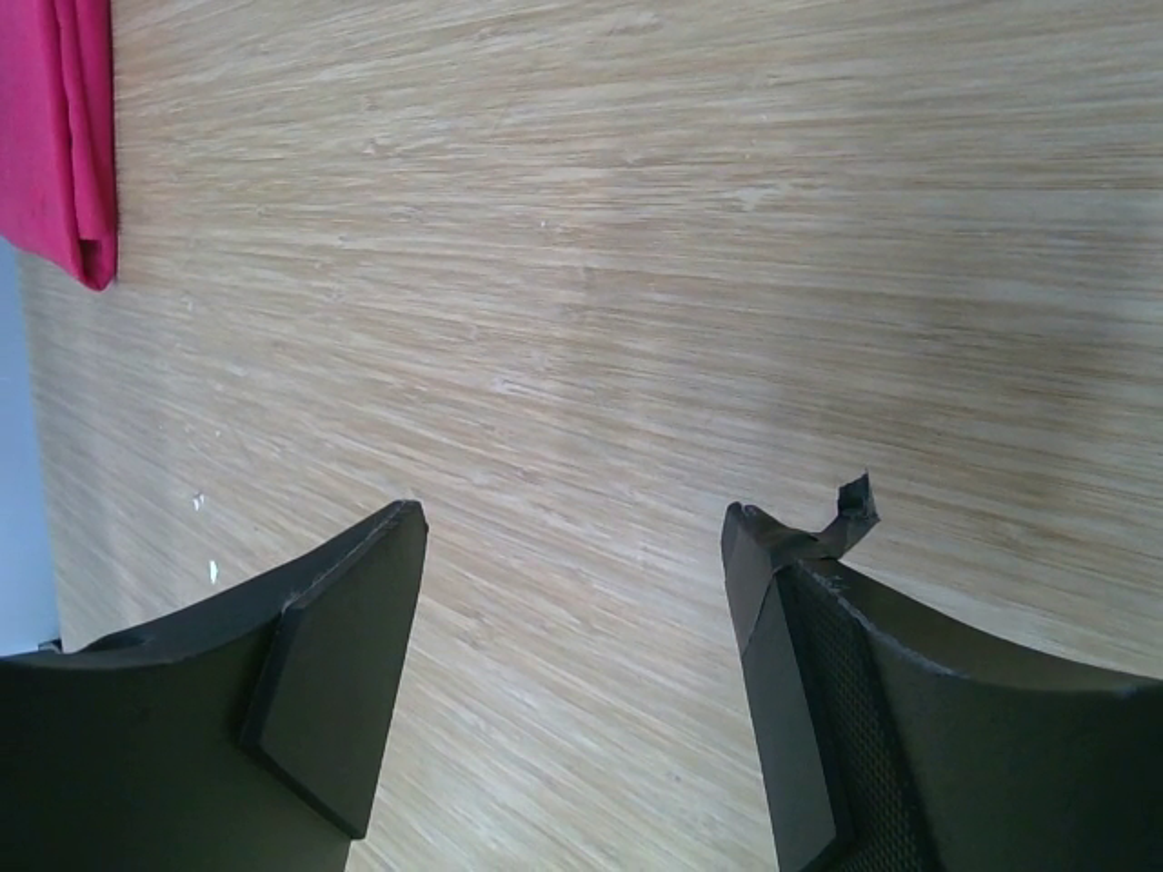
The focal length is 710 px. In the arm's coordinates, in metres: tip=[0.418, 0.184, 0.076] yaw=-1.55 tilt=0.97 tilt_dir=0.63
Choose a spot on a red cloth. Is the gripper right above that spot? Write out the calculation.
Red cloth: pixel (59, 189)
Where the gripper would land: (714, 480)
Offset right in the picture ≈ -0.421 m
Offset up in the picture ≈ 0.125 m
Picture right, in the arm's axes = (cos(yaw), sin(yaw)) = (cos(-1.55), sin(-1.55)) = (0.021, -1.000)
Picture up, in the arm's axes = (-sin(yaw), cos(yaw)) = (1.000, 0.021)
Move = offset right × picture right + offset up × picture up = -0.421 × (0.021, -1.000) + 0.125 × (1.000, 0.021) = (0.116, 0.424) m
Target = tip + move = (0.418, 0.184) + (0.116, 0.424) = (0.534, 0.608) m
Length of the move = √(0.116² + 0.424²) = 0.440 m
Lined up (within 0.02 m)? 0.440 ≥ 0.02, so no
